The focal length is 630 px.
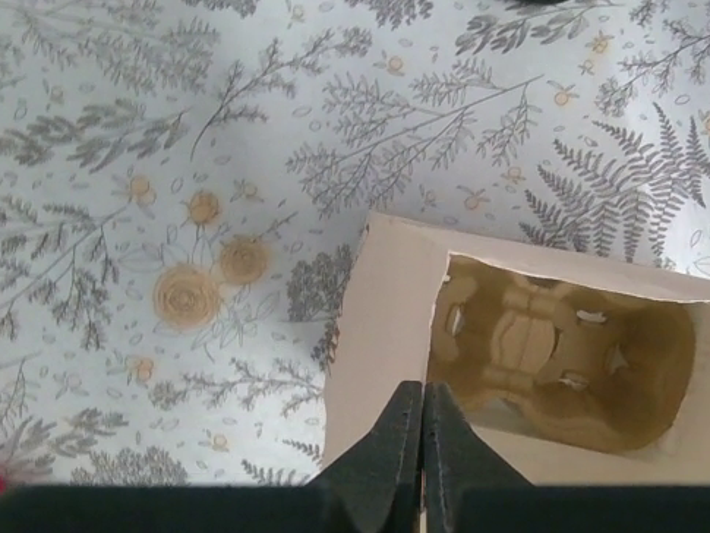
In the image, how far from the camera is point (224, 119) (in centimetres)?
39.5

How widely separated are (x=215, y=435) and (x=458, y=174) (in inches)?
8.90

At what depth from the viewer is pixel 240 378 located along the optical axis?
15.95 inches

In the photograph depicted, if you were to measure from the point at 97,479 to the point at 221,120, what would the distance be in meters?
0.23

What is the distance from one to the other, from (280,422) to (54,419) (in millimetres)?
136

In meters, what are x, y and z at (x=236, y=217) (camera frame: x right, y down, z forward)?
(-0.071, -0.029, 0.399)

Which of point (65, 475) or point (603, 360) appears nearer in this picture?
point (603, 360)

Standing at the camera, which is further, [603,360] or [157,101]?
[157,101]

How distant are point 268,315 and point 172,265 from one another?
0.213 feet

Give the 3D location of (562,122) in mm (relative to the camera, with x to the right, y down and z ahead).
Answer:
(134, -93, 398)

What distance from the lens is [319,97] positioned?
395mm

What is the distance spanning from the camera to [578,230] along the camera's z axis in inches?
15.85

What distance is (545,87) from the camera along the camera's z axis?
39.6cm

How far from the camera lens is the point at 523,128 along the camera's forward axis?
0.40m

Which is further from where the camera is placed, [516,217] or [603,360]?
[516,217]

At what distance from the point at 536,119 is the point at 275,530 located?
39.9cm

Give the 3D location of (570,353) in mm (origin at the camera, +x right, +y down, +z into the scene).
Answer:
(129, 52, 362)

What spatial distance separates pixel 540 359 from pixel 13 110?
33.8 cm

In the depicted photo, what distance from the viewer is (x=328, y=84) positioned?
0.39 meters

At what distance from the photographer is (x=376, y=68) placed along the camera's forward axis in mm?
394

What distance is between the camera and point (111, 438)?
0.41 metres
